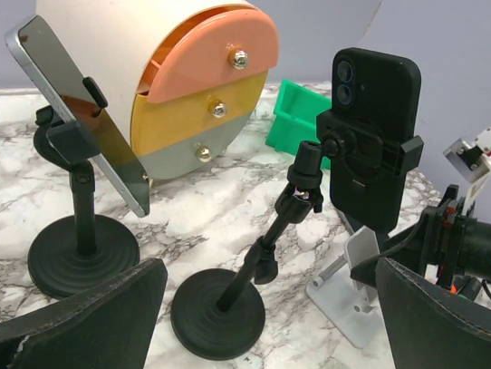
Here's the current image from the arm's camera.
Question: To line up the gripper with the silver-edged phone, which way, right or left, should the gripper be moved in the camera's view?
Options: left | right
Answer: left

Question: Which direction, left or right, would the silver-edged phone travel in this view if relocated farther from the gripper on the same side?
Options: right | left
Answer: left

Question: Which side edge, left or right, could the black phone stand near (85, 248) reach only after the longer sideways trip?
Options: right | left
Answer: right

